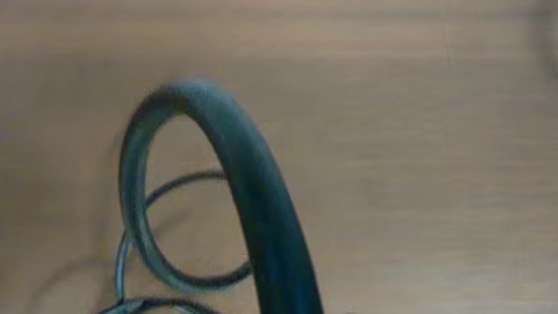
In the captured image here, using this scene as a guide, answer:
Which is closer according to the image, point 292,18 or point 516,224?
point 516,224

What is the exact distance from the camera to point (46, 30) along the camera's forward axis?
0.469m

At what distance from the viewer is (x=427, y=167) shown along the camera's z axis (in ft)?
1.417

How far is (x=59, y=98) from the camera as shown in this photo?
0.456 m

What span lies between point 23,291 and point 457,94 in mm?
382

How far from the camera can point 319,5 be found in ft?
1.522

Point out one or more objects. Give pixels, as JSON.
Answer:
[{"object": "black cable", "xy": [249, 188]}]

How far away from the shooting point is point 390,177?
0.432 metres

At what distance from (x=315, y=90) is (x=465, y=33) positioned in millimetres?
144

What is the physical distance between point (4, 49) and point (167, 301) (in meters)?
0.252

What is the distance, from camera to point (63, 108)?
1.492 feet

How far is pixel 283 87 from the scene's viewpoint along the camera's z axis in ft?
1.478

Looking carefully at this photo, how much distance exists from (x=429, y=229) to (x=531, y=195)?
9.2 centimetres

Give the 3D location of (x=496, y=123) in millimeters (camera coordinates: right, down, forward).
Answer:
(186, -29, 437)

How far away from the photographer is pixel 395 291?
0.413m

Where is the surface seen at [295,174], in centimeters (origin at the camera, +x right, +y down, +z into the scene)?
(1.5, 1.4, 43.6)

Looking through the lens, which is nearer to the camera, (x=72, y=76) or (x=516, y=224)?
(x=516, y=224)
